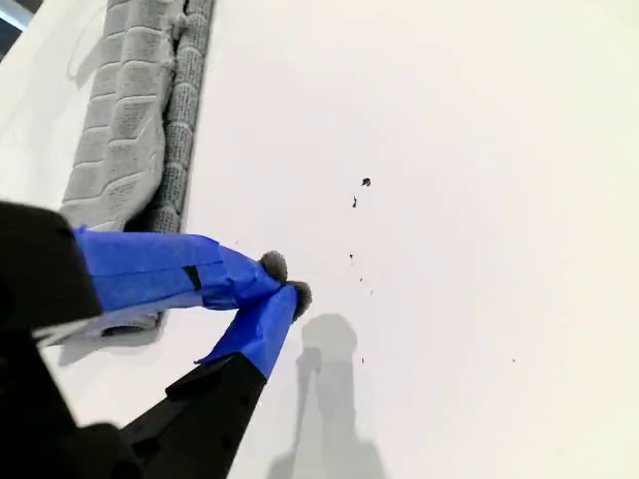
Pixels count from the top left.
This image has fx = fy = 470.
Along the camera's viewing axis, pixel (412,349) is 142mm out.
The distance between the camera and pixel (337,336) comes out to 157mm.
In this image, the depth of pixel (513,397) is roughly 121mm.
From the lens, pixel (494,424) is about 121mm away.
